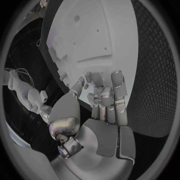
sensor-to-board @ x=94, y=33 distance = 7.4 centimetres
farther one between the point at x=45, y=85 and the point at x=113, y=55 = The point at x=45, y=85
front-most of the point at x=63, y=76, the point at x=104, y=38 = The point at x=104, y=38
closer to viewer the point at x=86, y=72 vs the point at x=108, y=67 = The point at x=108, y=67
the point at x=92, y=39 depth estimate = 8.3 centimetres
